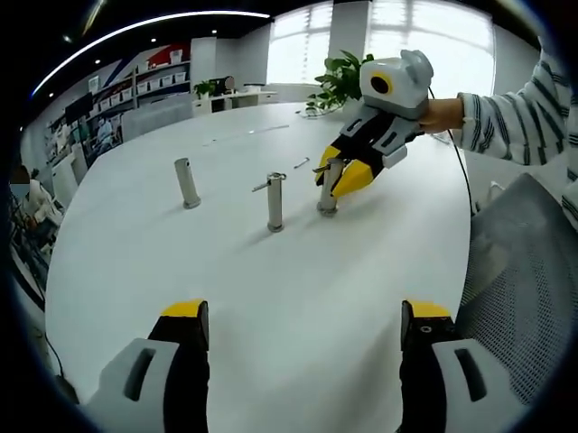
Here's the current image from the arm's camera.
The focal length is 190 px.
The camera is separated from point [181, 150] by 39.6 centimetres.
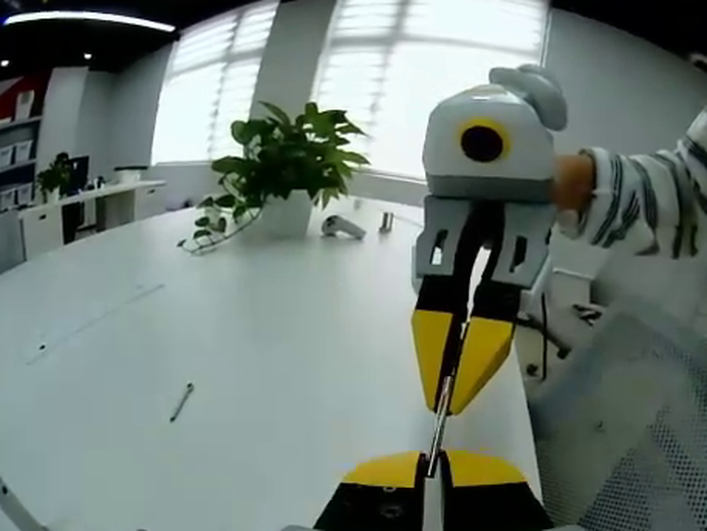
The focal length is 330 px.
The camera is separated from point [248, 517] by 16.2 centimetres.
